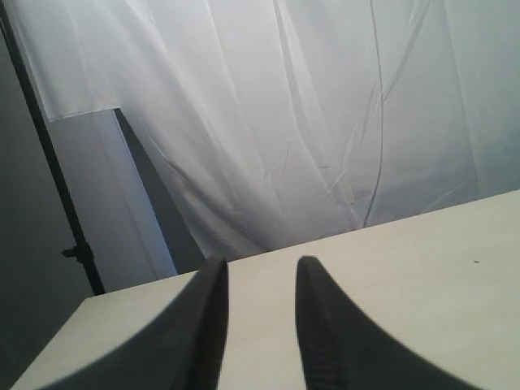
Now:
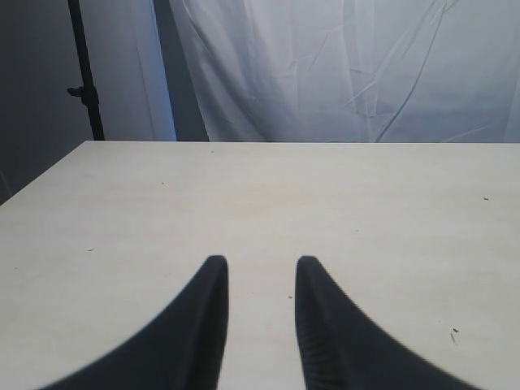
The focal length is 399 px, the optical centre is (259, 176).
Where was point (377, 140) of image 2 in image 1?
[364, 223]
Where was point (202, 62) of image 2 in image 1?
[185, 193]
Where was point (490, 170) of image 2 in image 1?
[473, 228]
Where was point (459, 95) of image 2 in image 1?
[423, 164]
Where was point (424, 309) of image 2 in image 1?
out of view
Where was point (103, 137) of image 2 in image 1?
[103, 291]
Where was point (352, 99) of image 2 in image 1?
[329, 192]
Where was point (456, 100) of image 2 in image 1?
[422, 169]
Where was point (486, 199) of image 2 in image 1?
[476, 262]
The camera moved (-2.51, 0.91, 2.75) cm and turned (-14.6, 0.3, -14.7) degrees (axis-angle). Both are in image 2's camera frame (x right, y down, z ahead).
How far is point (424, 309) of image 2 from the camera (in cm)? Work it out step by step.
In image 1: out of view, so can't triangulate
Depth ~ 33.2 cm
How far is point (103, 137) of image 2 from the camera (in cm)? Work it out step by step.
In image 1: (103, 291)
Lens distortion: small
With the camera's turn undone = (103, 291) rotated by (14.6, -0.3, 14.7) degrees = (94, 146)
Parallax in x = 94 - 103 = -9 px, too small to triangulate
Depth ~ 74.6 cm
